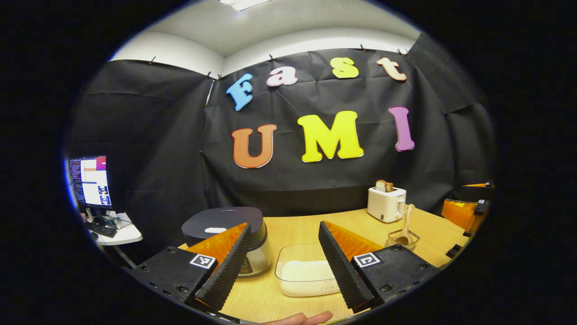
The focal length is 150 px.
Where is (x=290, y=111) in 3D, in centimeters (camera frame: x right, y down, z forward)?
(1.4, -35.0, 78.7)

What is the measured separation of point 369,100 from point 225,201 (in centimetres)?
115.6

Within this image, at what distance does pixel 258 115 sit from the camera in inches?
34.09

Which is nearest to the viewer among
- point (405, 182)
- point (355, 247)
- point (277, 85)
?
point (355, 247)

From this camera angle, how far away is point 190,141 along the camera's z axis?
2.776 feet

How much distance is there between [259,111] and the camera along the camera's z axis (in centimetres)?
86.5

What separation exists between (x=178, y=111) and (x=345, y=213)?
4.388ft

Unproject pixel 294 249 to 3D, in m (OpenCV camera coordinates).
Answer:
(0.023, 0.333, 0.406)

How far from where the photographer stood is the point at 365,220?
0.543 metres

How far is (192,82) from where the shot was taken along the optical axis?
797 millimetres

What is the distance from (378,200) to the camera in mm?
527

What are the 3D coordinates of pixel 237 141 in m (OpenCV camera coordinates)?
(-0.326, -0.160, 0.874)

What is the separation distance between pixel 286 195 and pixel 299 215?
16.3cm

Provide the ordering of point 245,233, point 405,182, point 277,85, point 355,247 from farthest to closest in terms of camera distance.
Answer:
point 277,85 > point 405,182 > point 245,233 > point 355,247

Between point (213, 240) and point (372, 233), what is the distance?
0.550 metres

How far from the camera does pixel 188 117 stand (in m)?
0.830

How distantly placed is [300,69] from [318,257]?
1.136 metres

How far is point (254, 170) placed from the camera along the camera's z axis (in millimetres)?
819

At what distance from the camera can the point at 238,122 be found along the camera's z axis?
906 millimetres

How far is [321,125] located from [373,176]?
41.3 centimetres

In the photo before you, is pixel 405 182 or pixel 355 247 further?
pixel 405 182

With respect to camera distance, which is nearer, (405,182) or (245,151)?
(405,182)
